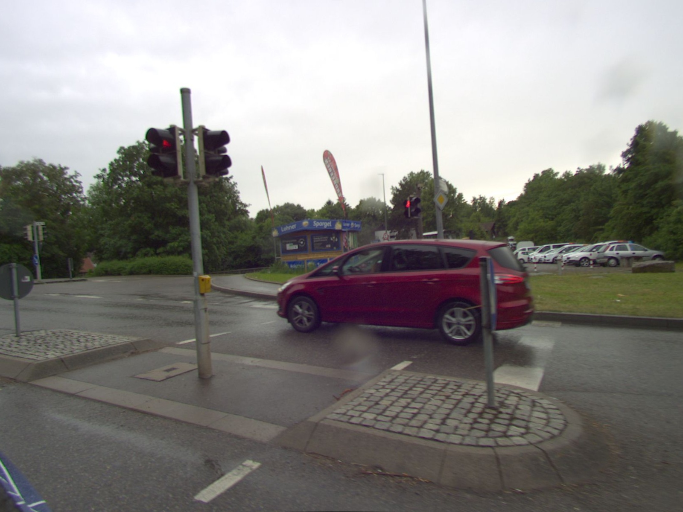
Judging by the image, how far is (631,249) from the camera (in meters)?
26.2

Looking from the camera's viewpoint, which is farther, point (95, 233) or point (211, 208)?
point (95, 233)

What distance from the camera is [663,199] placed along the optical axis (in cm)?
2979

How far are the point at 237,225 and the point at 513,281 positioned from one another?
192ft

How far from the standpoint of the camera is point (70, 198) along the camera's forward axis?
4996cm

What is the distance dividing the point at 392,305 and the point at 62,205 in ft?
176

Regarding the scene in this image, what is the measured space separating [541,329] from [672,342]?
317 centimetres

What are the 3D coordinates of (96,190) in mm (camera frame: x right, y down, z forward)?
(-26134, -6751, 45374)

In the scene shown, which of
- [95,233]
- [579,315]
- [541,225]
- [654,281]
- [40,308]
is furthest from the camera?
[541,225]

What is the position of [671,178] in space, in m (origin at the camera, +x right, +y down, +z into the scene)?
(23.13, -5.25, 29.90)

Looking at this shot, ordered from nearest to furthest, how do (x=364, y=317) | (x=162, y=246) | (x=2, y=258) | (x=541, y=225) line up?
(x=364, y=317), (x=2, y=258), (x=162, y=246), (x=541, y=225)

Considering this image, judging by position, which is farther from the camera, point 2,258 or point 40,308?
point 2,258

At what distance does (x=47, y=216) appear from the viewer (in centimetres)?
4189

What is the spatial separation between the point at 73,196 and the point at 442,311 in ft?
180

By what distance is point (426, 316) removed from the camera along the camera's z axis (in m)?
6.62

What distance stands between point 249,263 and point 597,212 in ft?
138

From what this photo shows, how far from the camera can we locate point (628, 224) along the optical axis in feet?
105

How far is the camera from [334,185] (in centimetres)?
2207

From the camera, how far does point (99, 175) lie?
129 ft

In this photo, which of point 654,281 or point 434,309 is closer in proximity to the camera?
point 434,309

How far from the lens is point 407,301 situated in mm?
6791

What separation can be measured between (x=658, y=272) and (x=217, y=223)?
3847cm

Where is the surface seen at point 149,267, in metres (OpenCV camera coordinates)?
(-16.26, 0.93, 35.94)
